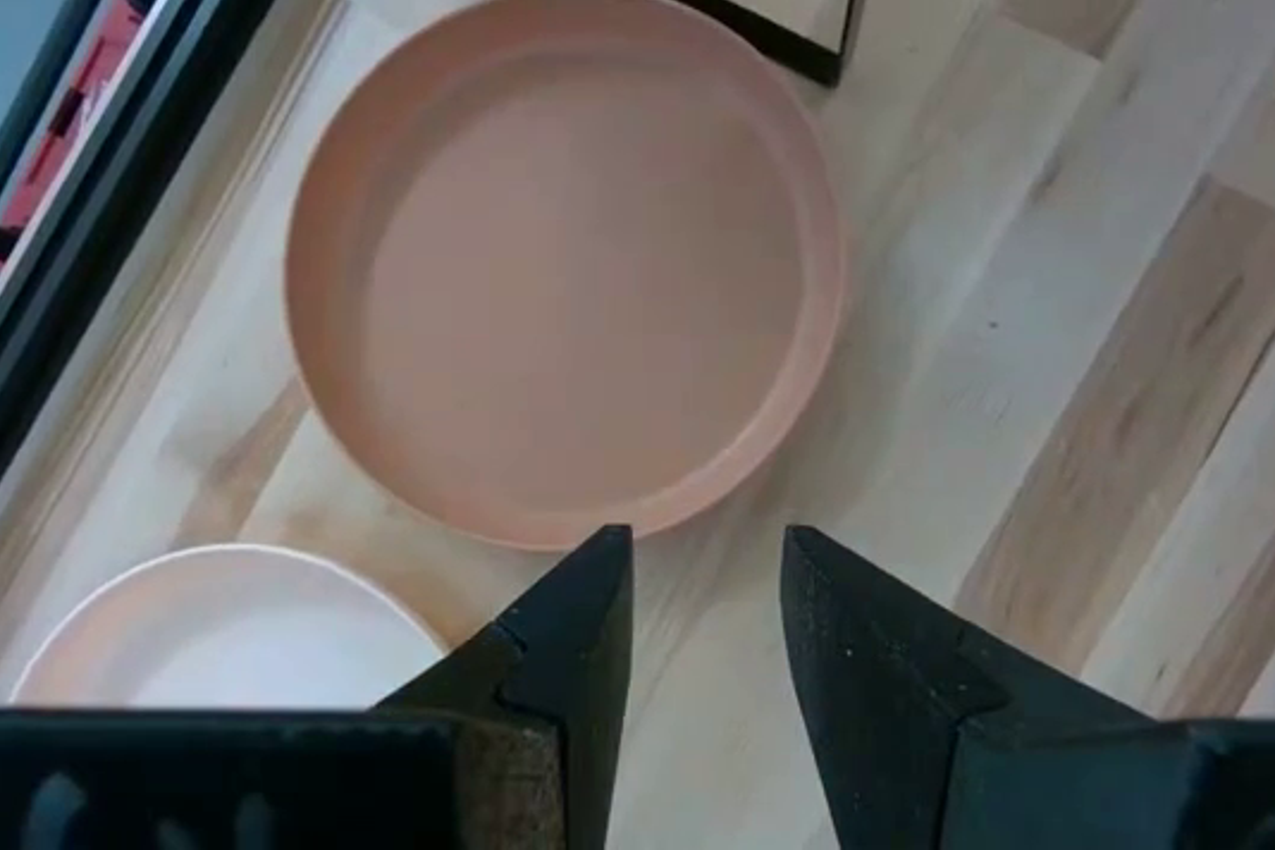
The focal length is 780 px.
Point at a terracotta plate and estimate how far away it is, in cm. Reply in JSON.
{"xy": [567, 266], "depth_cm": 27.0}
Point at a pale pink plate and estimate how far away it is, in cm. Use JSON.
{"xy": [239, 621], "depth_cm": 27.6}
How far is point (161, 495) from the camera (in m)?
0.284
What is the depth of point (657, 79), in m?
0.270
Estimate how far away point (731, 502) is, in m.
0.258
